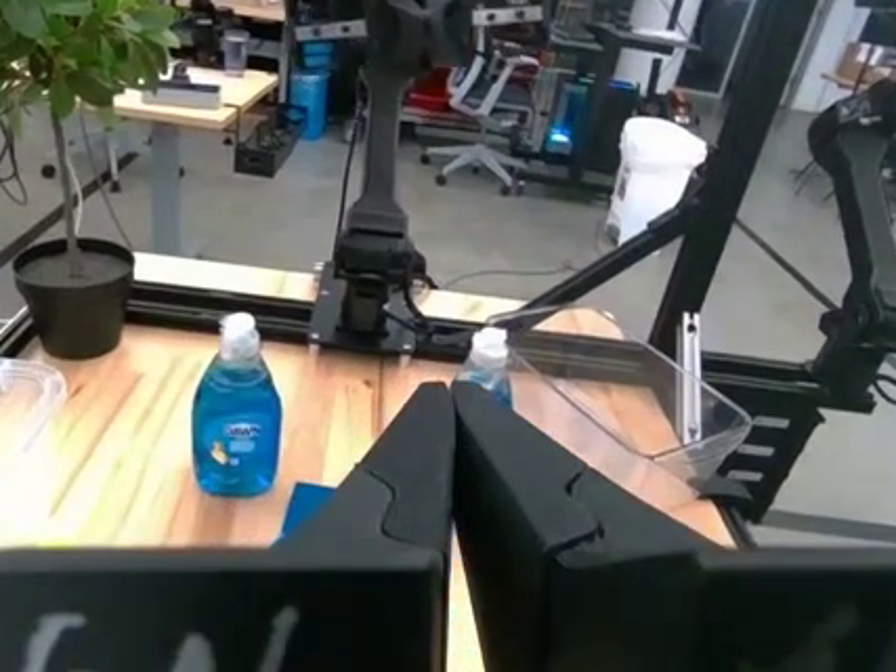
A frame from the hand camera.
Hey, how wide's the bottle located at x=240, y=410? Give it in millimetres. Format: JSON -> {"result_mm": 69}
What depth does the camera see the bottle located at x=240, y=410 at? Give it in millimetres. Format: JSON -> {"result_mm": 544}
